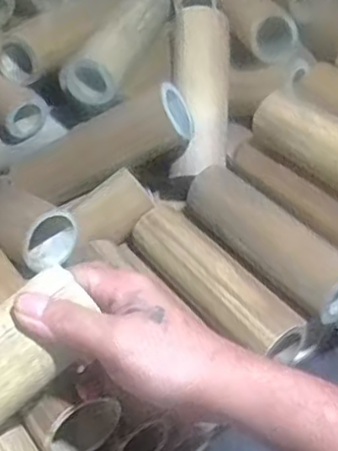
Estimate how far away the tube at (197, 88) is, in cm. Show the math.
Endpoints: (201, 0), (197, 175)
Actual size ≈ 17.7 cm
Size in the image = √((201 − 197)² + (175 − 0)²) = 175 px
Focal length ≈ 640 px
Depth = focal length × actual size / size in the image = 640 × 17.7 / 175 = 64.7 cm
